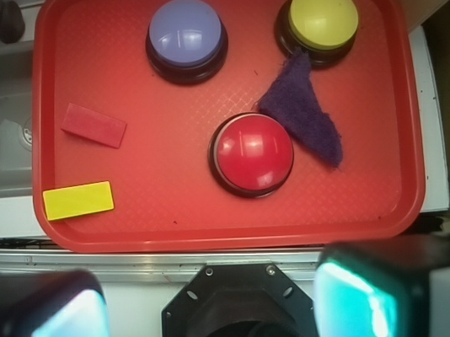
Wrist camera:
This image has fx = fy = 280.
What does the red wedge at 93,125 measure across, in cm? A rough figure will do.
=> Just about 3 centimeters.
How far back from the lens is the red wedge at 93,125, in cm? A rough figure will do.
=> Roughly 28 centimeters.
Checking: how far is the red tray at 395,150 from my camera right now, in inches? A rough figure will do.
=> Estimated at 12 inches.
